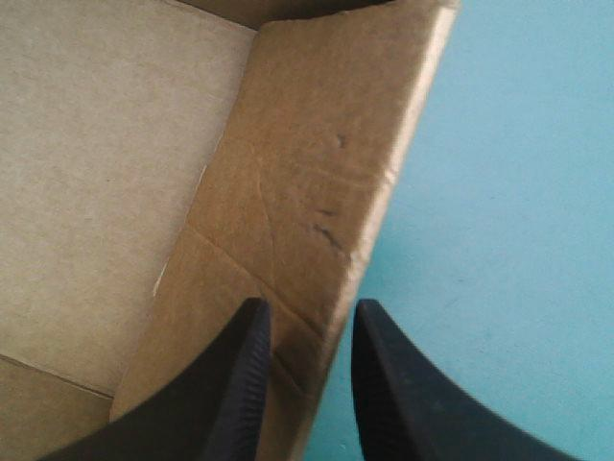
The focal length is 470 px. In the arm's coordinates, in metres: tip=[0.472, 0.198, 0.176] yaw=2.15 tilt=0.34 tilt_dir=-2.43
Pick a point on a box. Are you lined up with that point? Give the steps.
Box: pixel (139, 235)
Spot straight below the gripper: (311, 332)
Offset right in the picture ≈ -0.081 m
Offset up in the picture ≈ 0.016 m
Picture right, in the arm's axes = (cos(yaw), sin(yaw)) = (cos(2.15), sin(2.15)) = (-0.547, 0.837)
Picture up, in the arm's axes = (-sin(yaw), cos(yaw)) = (-0.837, -0.547)
Move = offset right * picture right + offset up * picture up = -0.081 * (-0.547, 0.837) + 0.016 * (-0.837, -0.547) = (0.031, -0.077) m
Goal = tip + move = (0.472, 0.198) + (0.031, -0.077) = (0.503, 0.121) m
Distance to move = sqrt(0.031^2 + (-0.077)^2) = 0.083 m
Lined up (within 0.02 m)? 0.083 >= 0.02, so no
